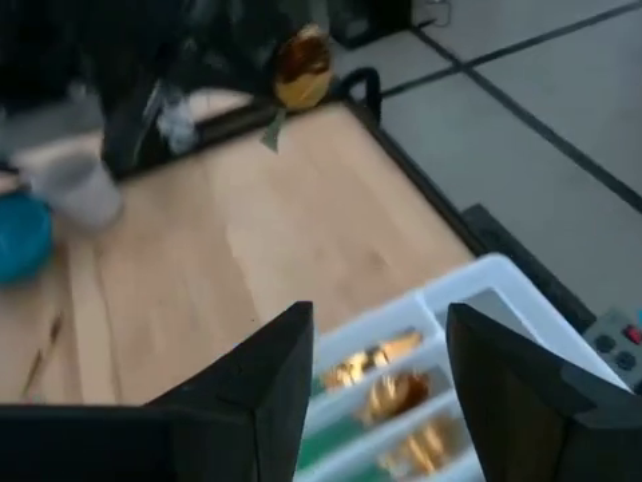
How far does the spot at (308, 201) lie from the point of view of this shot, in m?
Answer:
Maybe 0.695 meters.
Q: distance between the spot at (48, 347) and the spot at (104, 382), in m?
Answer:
My estimate is 0.109 meters.
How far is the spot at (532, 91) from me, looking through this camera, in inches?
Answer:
The camera is 84.0 inches from the spot at (532, 91).
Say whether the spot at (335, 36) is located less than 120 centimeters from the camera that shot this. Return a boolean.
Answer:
false
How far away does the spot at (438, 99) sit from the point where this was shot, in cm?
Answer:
That's 219.3 centimeters.
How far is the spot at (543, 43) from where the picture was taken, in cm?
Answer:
I'd estimate 239.5 centimeters.
